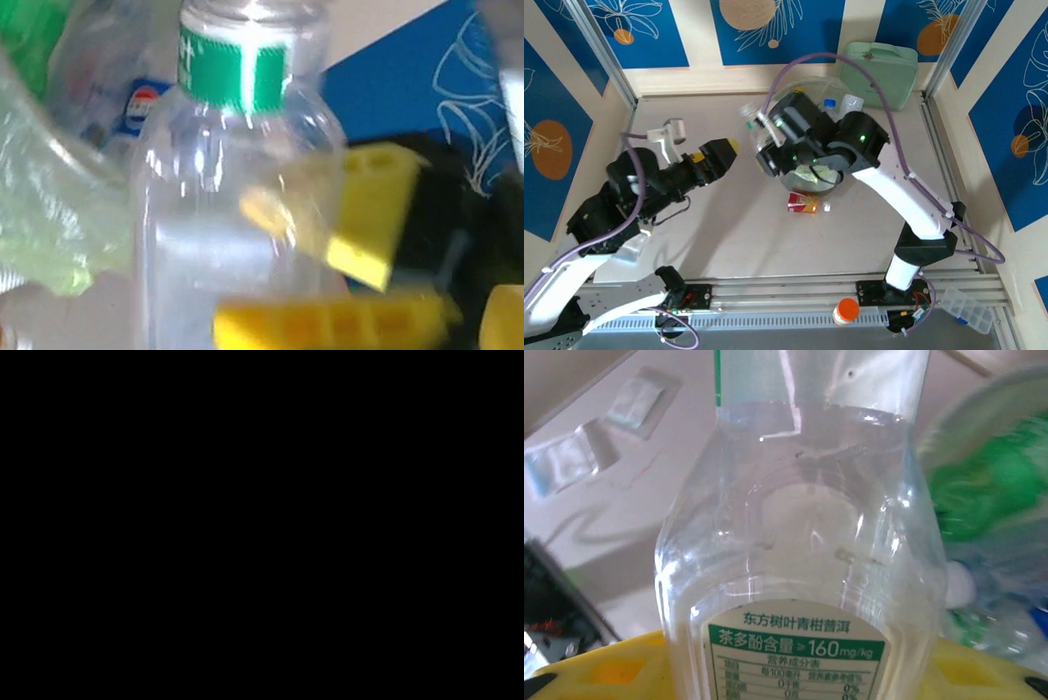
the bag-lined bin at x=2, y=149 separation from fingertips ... 20.8 centimeters
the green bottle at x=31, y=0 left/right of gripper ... Left
